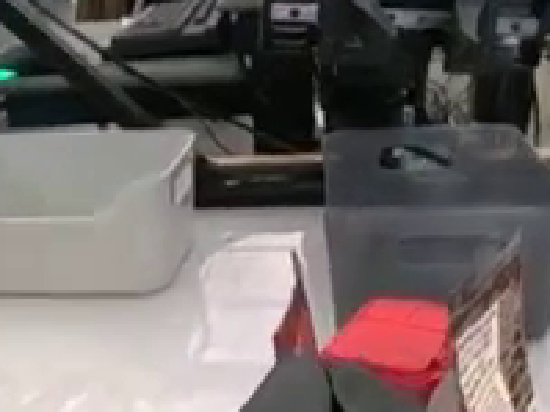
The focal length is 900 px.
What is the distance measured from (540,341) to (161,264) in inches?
9.77

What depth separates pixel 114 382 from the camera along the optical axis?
19.25 inches

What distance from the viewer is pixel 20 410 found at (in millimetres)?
463

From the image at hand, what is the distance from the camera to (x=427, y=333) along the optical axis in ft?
1.137

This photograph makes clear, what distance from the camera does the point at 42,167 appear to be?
707 millimetres

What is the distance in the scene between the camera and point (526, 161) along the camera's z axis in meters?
0.600

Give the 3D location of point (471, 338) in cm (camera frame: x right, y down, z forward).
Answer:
(6.4, 4.4, 29.6)

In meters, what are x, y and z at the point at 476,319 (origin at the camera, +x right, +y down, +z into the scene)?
(0.066, 0.038, 0.299)

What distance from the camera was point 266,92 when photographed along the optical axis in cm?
108.6

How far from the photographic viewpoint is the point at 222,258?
0.662m

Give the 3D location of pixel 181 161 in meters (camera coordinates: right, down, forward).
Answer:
(-0.065, -0.030, 0.617)

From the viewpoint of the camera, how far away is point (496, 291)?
31.3 cm

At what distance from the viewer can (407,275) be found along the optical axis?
49.4 centimetres
